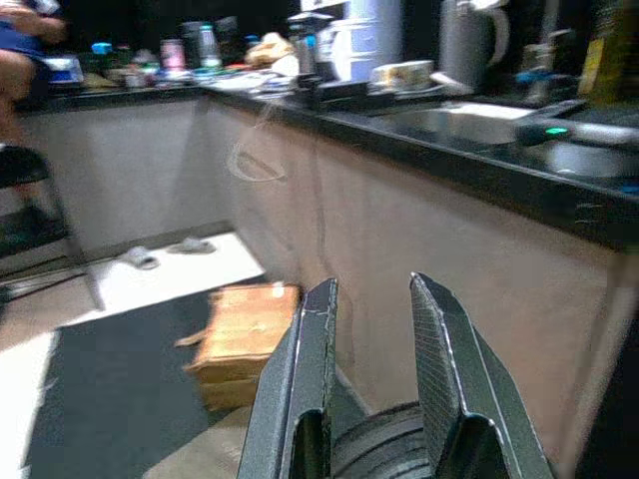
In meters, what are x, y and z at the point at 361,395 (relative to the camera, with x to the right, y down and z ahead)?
(0.109, 0.427, 1.117)

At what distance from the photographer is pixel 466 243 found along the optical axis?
2.020ft

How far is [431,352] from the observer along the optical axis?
0.08m

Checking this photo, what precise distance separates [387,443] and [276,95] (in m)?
1.04

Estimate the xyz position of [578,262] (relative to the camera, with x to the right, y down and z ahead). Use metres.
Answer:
(0.292, 0.026, 0.461)

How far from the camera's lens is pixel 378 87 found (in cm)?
104.8

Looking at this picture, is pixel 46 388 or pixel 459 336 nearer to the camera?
pixel 459 336

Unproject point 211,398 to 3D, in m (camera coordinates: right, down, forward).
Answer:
(-0.312, 0.445, 1.143)

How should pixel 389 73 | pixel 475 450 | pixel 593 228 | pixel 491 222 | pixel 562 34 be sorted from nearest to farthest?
1. pixel 475 450
2. pixel 593 228
3. pixel 491 222
4. pixel 562 34
5. pixel 389 73

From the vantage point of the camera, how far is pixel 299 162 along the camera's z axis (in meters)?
1.12

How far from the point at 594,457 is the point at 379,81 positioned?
944 millimetres

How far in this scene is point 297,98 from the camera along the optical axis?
3.361ft

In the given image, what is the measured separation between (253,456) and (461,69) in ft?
3.55

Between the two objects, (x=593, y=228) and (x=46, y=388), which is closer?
(x=593, y=228)

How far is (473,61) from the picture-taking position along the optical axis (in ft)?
3.18

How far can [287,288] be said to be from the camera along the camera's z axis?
131.8 centimetres

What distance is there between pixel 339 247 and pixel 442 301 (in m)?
0.93

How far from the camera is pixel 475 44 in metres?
0.95

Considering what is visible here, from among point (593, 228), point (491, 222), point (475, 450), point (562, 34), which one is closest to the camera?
point (475, 450)

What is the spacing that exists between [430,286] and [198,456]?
3.774 feet

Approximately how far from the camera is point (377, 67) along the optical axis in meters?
1.21

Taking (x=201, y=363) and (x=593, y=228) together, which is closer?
(x=593, y=228)

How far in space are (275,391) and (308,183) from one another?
1053mm
